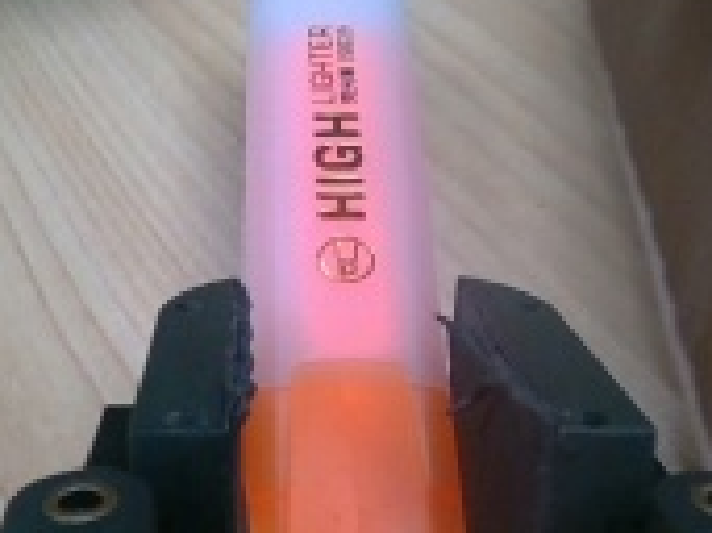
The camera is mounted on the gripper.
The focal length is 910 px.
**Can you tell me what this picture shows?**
A highlighter with a pinkish translucent section and an orange section sits between two dark gripper jaws, above a pale wood-grain surface.

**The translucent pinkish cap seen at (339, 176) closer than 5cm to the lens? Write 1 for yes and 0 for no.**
0

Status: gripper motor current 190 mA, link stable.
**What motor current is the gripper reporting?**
190 mA

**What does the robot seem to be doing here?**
It seems to be grasping a pen-shaped item, or getting ready to, with its two jaws.

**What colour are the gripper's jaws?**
The jaws are black or very dark grey.

